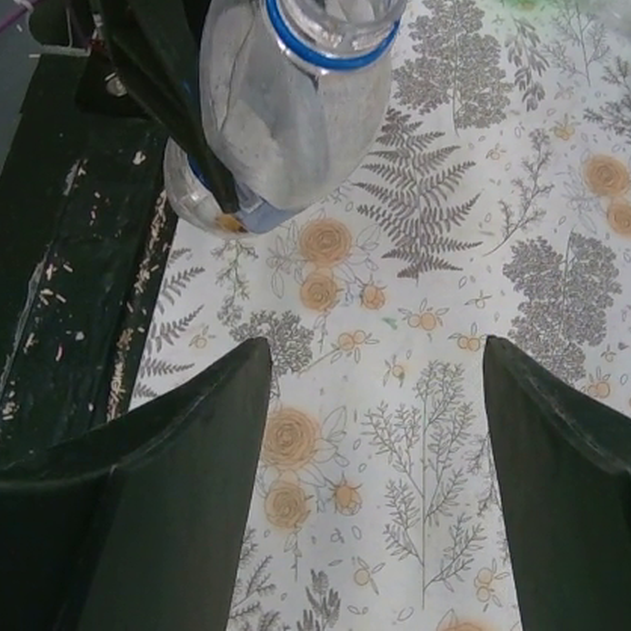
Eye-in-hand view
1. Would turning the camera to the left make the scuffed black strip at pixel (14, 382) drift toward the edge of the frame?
no
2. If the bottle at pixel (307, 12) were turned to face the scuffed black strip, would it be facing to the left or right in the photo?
left
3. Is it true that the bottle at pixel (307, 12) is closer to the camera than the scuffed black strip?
yes
